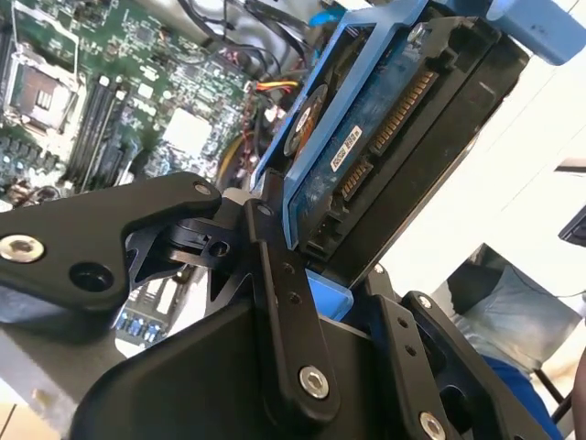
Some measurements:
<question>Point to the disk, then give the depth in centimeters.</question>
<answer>(x=394, y=137), 9.6 cm</answer>
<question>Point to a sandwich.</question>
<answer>no sandwich in this image</answer>
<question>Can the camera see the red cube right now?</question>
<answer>no</answer>
